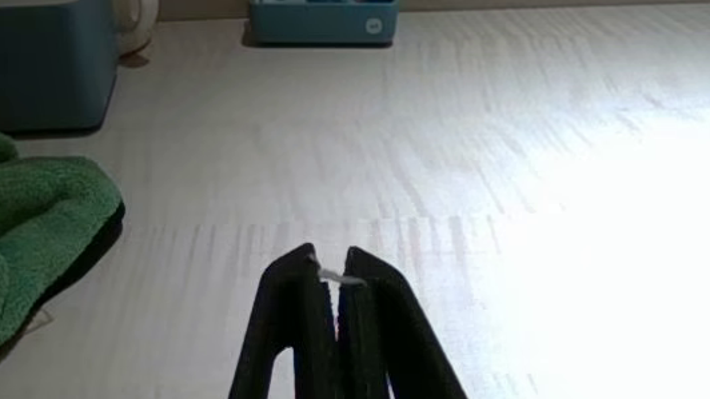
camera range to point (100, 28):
584 millimetres
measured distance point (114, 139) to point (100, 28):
75 millimetres
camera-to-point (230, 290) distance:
436 millimetres
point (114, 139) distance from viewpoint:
575 millimetres
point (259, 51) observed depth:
710 millimetres
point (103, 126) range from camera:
594 millimetres
